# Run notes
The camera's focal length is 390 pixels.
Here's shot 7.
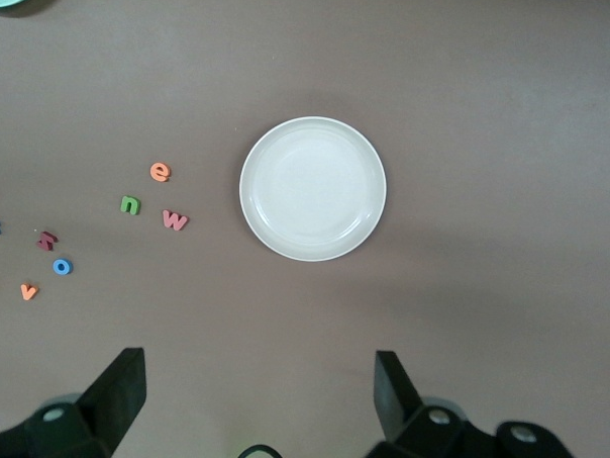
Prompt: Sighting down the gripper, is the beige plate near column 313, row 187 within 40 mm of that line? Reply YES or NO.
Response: NO.

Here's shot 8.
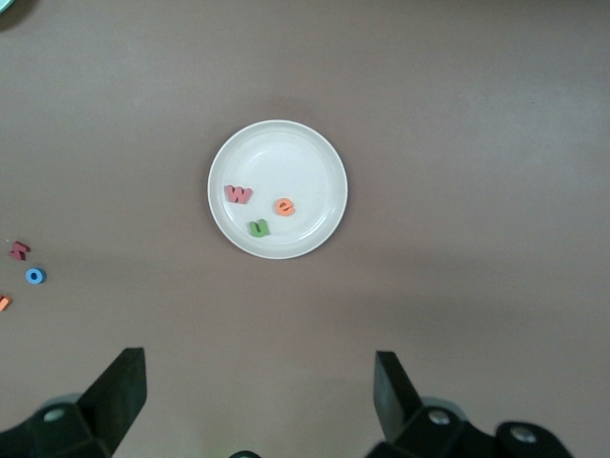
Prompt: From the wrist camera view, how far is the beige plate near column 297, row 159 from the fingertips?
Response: 427 mm.

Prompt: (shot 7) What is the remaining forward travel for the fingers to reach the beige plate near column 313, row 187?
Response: 393 mm.

